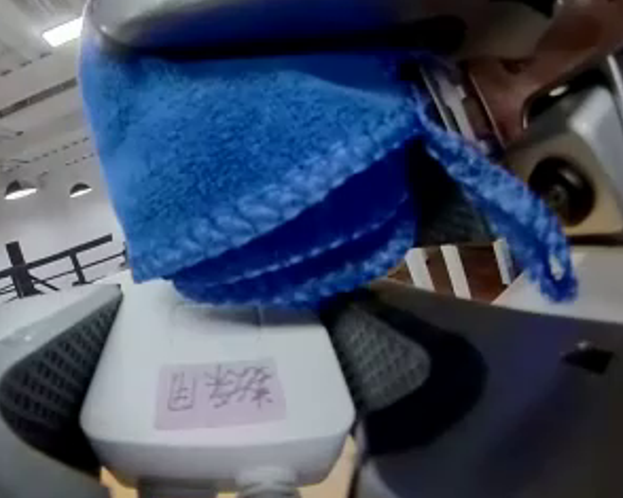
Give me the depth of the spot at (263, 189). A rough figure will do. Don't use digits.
seven centimetres
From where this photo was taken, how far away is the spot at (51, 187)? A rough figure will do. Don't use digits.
three hundred sixty-three centimetres
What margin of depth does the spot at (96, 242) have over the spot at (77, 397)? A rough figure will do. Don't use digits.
two hundred fifty centimetres
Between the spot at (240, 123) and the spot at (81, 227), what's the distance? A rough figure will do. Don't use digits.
four hundred ninety-nine centimetres
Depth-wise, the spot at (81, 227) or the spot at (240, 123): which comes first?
the spot at (240, 123)
